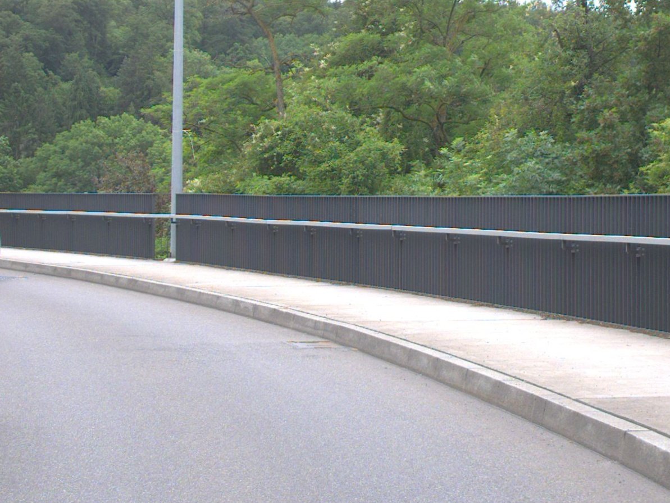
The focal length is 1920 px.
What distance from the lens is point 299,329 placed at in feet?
70.6

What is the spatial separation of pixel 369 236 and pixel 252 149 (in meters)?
18.7

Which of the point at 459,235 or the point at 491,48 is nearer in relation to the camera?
the point at 459,235

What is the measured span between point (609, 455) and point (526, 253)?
37.8 ft

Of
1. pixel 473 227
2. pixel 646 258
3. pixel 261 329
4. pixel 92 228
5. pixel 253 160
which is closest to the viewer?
pixel 646 258

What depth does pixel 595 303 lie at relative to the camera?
2018cm

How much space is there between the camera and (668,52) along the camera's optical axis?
88.4ft

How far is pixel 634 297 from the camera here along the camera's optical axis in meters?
19.2

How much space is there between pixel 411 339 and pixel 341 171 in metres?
19.5

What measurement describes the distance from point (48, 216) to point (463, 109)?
10493 mm

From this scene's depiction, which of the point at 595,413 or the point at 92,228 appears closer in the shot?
the point at 595,413

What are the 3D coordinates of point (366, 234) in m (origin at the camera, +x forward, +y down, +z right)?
(28.25, -0.25, 0.46)

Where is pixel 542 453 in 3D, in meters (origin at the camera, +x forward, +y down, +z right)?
(11.29, 1.17, 1.22)

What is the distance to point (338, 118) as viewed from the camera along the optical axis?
3739 centimetres

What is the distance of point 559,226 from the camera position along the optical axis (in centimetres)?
2140

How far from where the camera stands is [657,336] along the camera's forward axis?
18.1 m

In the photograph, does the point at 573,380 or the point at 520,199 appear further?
the point at 520,199

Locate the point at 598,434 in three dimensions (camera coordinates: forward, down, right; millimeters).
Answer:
(11333, 1068, 1552)

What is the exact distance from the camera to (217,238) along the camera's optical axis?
35.5 m

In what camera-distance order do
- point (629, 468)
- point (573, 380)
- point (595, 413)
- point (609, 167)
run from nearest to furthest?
1. point (629, 468)
2. point (595, 413)
3. point (573, 380)
4. point (609, 167)

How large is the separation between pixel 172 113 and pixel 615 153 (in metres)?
22.2

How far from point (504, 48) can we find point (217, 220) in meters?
12.8

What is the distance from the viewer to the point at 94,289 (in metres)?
30.3
